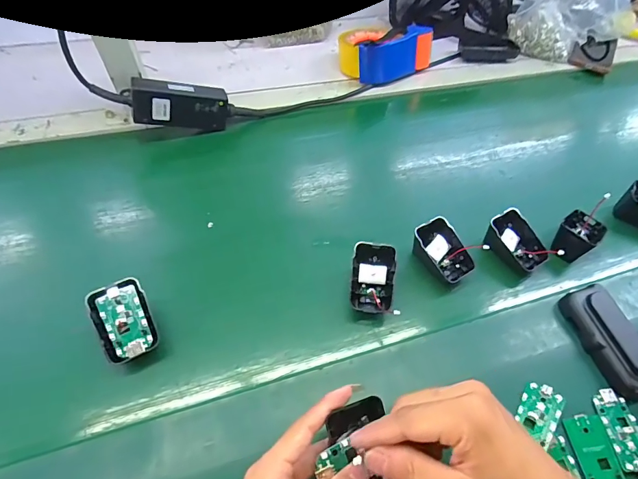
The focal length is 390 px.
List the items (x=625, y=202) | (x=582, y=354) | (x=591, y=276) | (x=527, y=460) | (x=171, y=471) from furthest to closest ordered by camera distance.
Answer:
(x=625, y=202), (x=591, y=276), (x=582, y=354), (x=171, y=471), (x=527, y=460)

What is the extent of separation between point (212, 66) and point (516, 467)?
2.318 ft

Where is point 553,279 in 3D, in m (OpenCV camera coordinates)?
(0.268, 0.045, 0.417)

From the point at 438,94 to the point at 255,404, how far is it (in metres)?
0.569

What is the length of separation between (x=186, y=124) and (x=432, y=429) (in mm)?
486

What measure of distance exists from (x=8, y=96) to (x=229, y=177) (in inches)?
13.67

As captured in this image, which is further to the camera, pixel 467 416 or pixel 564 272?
pixel 564 272

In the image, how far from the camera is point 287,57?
69.5 cm

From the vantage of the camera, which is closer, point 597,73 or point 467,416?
point 467,416

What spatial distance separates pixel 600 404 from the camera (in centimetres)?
32.3

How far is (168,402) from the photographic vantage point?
346 millimetres

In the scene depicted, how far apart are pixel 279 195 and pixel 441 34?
0.511 metres

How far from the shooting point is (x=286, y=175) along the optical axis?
0.658 metres

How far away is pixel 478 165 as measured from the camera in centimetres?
52.6

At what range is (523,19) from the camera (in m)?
0.716

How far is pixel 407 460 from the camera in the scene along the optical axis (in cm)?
23.1

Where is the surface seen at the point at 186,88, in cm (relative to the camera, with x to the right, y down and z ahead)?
(-17.1, -19.8, 52.8)

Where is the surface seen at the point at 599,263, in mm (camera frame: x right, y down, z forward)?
(332, 28, 425)

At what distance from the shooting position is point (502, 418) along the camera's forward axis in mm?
213

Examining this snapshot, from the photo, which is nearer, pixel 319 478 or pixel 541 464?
pixel 541 464

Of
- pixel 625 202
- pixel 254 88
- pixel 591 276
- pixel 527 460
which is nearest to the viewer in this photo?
pixel 527 460

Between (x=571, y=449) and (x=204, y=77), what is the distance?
703mm

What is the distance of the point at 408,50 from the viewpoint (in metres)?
0.627
